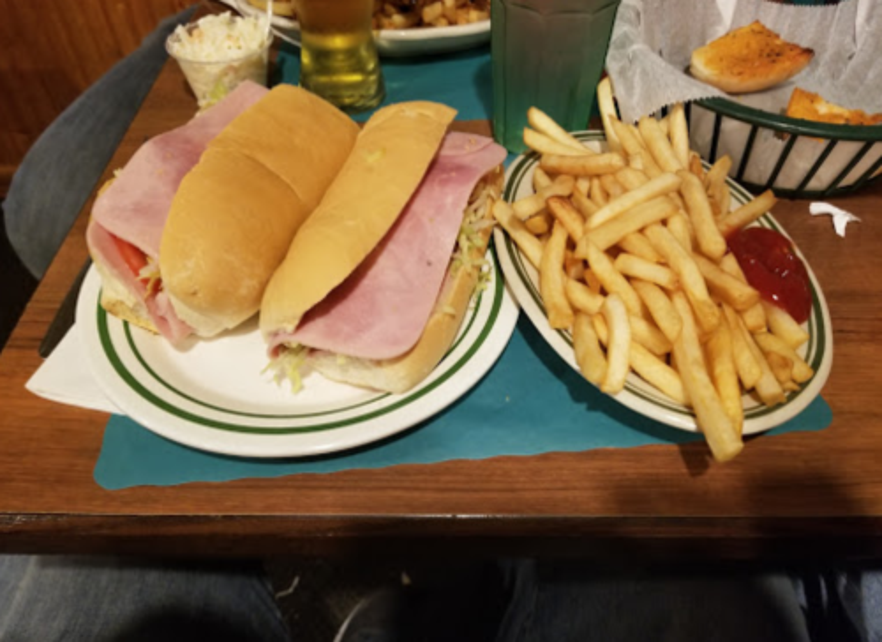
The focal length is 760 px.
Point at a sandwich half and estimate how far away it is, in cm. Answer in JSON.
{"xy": [388, 254], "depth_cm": 39.3}
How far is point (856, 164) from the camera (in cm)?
44.4
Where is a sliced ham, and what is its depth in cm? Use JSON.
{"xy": [154, 200], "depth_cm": 39.6}
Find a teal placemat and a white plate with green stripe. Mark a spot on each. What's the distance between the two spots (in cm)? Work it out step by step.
Teal placemat: at (482, 413), depth ≈ 36.9 cm
White plate with green stripe: at (263, 406), depth ≈ 36.9 cm
Offset in the image plane ≈ 10.6 cm
Depth offset = 36.9 − 36.9 = 0.0 cm
Total distance = √(offset in the image plane² + depth offset²) = √(10.6² + 0.0²) = 10.6 cm
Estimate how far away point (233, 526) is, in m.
0.336
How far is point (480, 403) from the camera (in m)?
0.374
